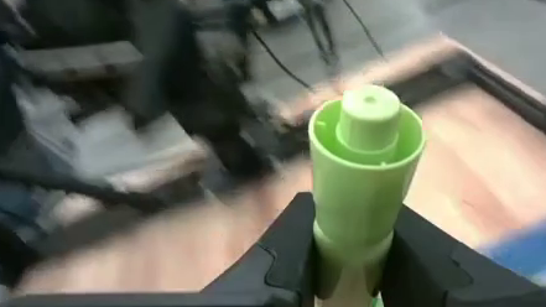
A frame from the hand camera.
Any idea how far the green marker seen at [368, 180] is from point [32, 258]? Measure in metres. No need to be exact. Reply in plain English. As the crow flies, the green marker seen at [368, 180] to point [32, 258] is 0.70 m.
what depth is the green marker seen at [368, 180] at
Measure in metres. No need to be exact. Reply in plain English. The image puts the green marker seen at [368, 180] at a depth of 0.07 m.
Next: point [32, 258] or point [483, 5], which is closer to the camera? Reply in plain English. In the comparison between point [32, 258] and point [483, 5], the closer to the camera is point [32, 258].
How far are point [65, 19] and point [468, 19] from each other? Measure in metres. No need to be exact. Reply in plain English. Taking depth into account, point [65, 19] and point [468, 19] are 2.78 m apart.
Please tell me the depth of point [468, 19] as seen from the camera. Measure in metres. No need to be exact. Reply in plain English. Seen from the camera, point [468, 19] lies at a depth of 2.49 m.
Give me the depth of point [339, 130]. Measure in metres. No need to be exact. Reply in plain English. The image puts point [339, 130] at a depth of 0.07 m.
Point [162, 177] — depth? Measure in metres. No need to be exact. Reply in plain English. Judging by eye, point [162, 177] is 0.67 m from the camera.
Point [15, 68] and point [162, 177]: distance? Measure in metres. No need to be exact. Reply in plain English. The direct distance between point [15, 68] and point [162, 177] works out to 0.46 m.
